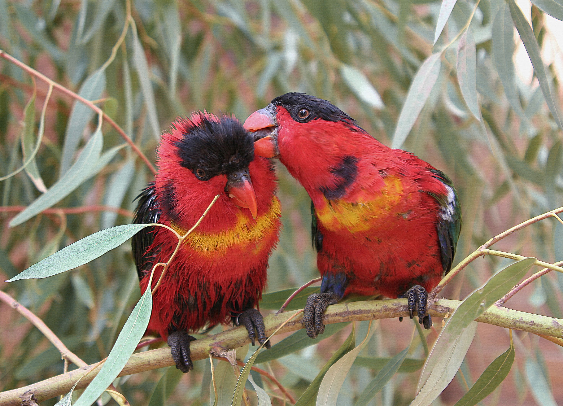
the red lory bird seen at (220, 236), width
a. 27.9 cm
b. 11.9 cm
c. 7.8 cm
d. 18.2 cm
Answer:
c
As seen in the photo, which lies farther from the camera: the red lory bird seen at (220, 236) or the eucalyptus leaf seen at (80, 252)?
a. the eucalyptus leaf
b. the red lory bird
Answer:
b
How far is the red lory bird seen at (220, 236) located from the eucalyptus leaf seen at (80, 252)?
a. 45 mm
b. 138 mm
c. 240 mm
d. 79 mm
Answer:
d
